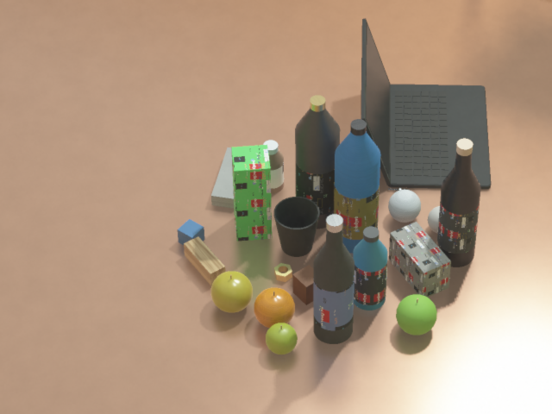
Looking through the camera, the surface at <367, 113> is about 351 cm away.
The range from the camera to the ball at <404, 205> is 349 cm.
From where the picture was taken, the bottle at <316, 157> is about 338 cm away.
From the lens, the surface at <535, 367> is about 326 cm away.
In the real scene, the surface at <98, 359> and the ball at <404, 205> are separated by 69 cm, point to point.
